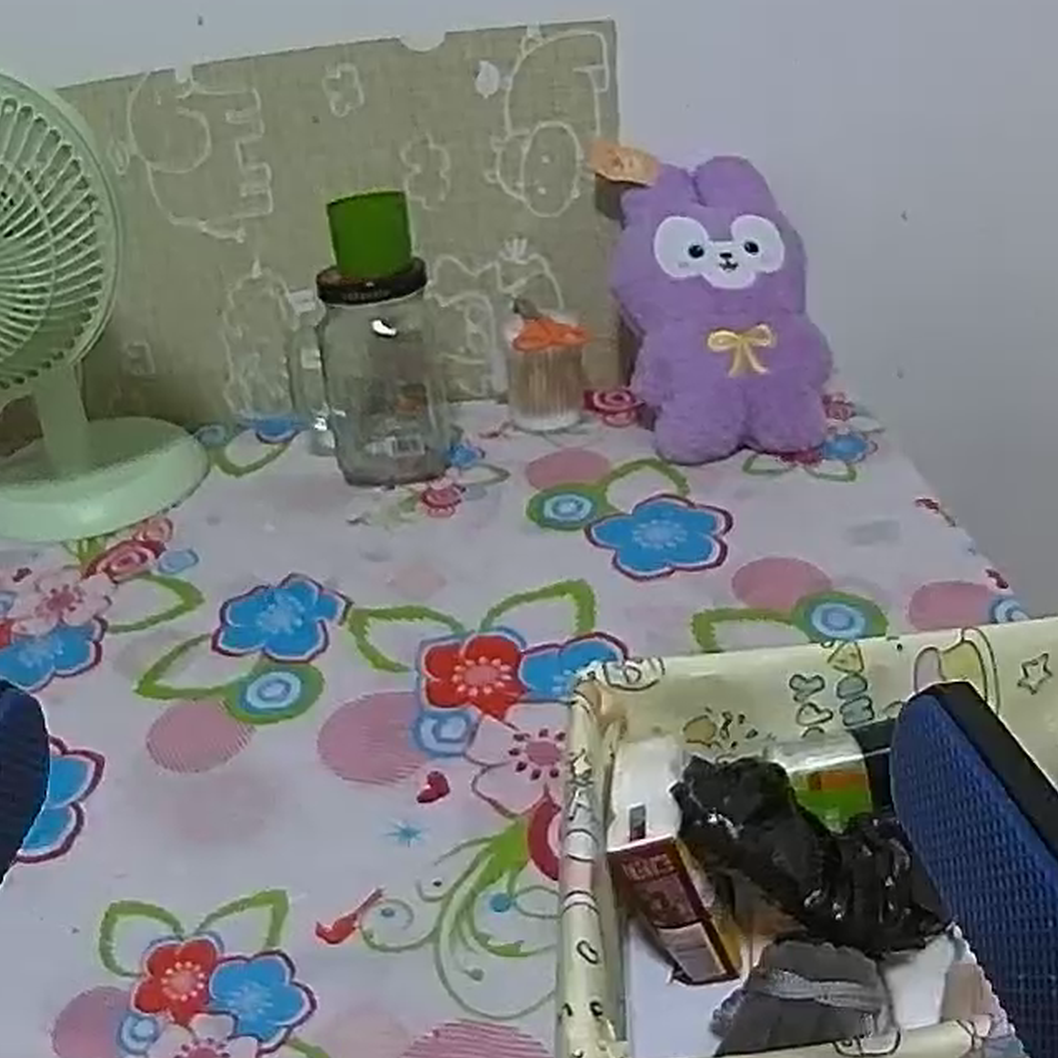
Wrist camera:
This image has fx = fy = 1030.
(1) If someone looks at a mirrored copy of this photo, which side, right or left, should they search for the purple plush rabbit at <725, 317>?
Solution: left
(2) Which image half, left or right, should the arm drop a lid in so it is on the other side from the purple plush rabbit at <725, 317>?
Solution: left
